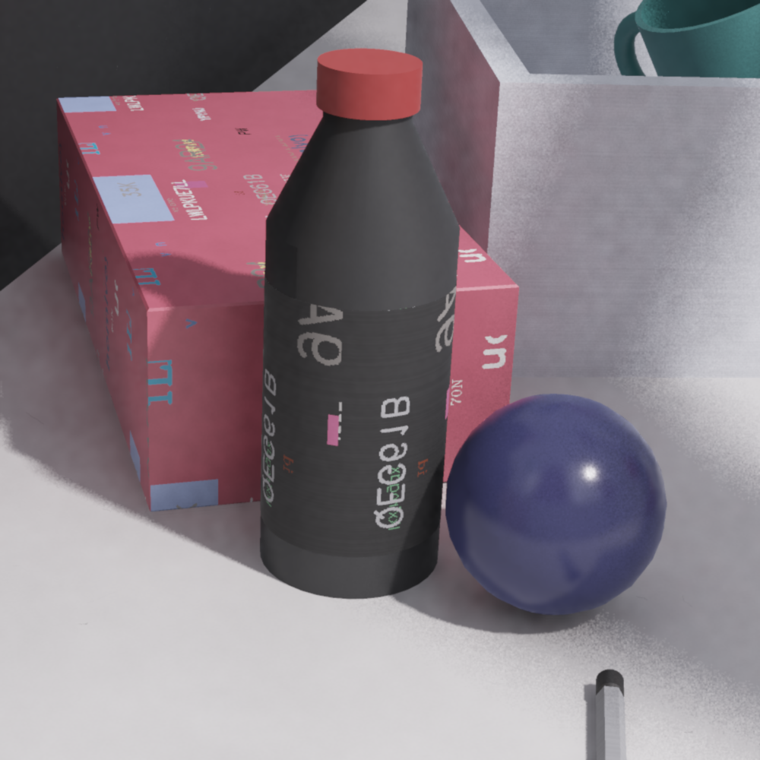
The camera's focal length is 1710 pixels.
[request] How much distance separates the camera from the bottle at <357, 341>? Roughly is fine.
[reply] around 49 cm
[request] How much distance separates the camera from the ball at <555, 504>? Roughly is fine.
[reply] around 49 cm
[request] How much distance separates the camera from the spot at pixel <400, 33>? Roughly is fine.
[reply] around 122 cm
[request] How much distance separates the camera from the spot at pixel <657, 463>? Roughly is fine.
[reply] around 51 cm
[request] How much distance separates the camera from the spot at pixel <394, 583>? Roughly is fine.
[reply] around 53 cm
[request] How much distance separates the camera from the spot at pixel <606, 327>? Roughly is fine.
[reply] around 68 cm
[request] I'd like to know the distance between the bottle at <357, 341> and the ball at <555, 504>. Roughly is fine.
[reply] around 7 cm
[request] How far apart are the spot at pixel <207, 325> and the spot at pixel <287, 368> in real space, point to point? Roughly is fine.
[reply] around 5 cm
